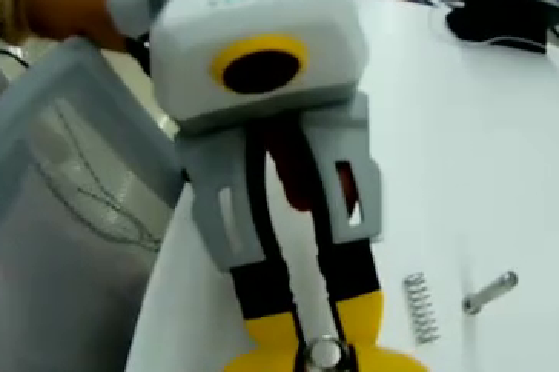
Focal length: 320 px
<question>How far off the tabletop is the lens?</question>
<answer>22.4 centimeters</answer>
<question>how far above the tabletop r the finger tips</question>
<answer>8.6 centimeters</answer>
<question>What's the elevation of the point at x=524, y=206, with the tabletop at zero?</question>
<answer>0.0 centimeters</answer>
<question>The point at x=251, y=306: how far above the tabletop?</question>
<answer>9.4 centimeters</answer>
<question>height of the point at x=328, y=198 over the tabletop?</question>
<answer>11.6 centimeters</answer>
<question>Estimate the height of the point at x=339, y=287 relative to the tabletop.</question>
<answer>9.8 centimeters</answer>
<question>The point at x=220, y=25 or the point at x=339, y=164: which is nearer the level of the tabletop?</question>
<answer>the point at x=339, y=164</answer>
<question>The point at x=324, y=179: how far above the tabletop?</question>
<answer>12.0 centimeters</answer>
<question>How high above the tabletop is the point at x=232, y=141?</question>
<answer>12.9 centimeters</answer>
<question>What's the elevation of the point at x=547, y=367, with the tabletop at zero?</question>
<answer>0.0 centimeters</answer>
